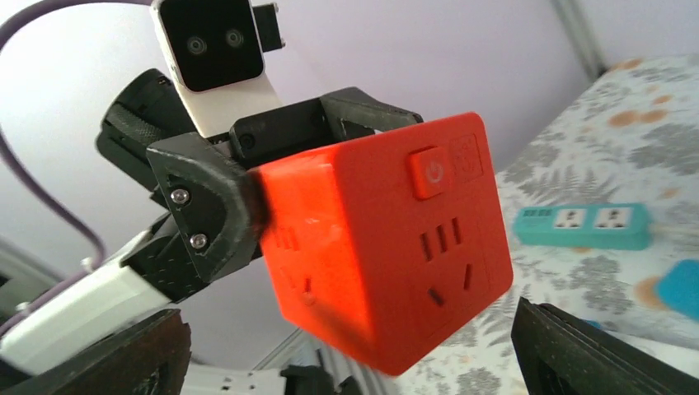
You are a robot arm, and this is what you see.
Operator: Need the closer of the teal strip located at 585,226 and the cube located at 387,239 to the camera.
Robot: The cube
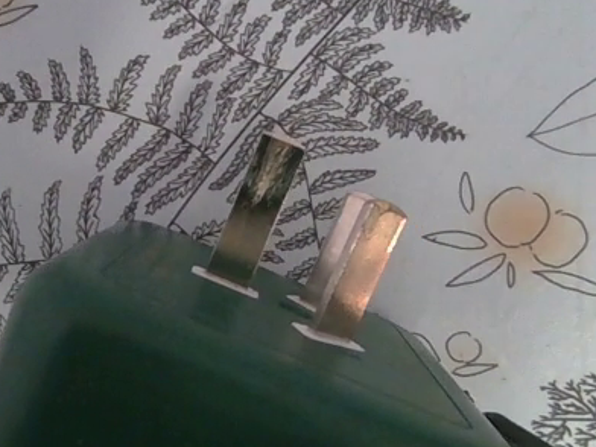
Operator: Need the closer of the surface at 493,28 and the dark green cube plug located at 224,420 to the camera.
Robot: The dark green cube plug located at 224,420
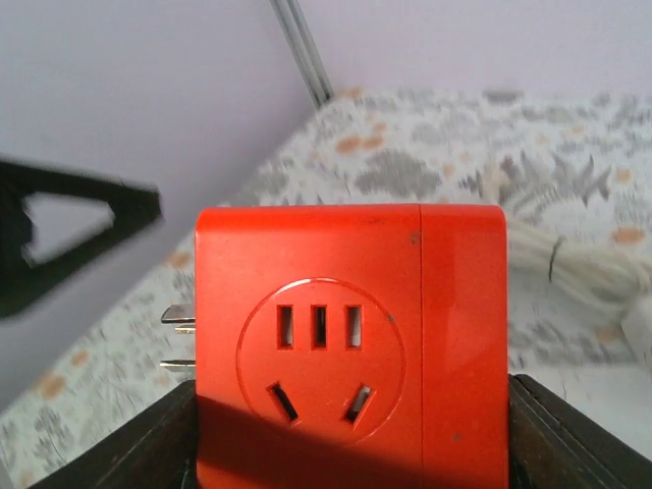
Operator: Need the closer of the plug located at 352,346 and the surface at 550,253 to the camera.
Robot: The plug located at 352,346
